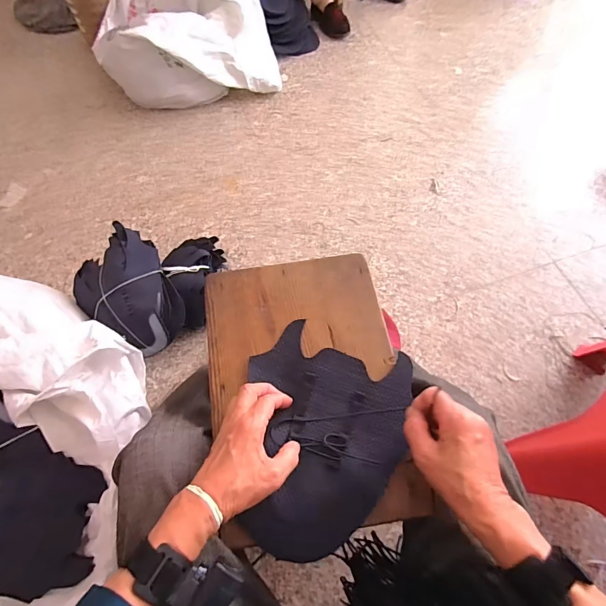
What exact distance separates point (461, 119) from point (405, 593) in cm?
132.4

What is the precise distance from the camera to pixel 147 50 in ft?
3.612

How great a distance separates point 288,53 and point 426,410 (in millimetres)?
1460

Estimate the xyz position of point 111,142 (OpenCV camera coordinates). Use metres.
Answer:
(-0.606, -0.505, 1.183)

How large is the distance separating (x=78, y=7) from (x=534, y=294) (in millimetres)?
1670

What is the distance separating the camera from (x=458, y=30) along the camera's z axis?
1.480 meters

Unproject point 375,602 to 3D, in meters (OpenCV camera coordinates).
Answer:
(0.080, 0.330, 0.415)

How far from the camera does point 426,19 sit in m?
1.529

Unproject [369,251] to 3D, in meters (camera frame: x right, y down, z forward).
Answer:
(0.179, -0.141, 1.035)

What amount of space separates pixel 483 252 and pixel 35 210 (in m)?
1.249

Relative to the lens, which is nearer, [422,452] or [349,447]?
[422,452]

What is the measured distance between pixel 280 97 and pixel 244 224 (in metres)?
0.544

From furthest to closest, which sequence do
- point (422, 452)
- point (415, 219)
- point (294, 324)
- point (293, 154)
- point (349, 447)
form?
point (293, 154), point (415, 219), point (294, 324), point (349, 447), point (422, 452)

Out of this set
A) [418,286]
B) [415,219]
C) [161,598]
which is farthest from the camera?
[415,219]

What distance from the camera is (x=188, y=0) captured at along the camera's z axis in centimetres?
124.6

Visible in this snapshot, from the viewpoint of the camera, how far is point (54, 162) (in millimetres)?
1137

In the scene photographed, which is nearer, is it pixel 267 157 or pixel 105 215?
pixel 105 215

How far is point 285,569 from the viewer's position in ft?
2.350

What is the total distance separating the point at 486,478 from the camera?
33.2 cm

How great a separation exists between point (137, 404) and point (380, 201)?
832 mm

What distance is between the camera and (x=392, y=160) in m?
1.184

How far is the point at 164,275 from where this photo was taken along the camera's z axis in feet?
2.793

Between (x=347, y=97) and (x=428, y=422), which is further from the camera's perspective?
(x=347, y=97)
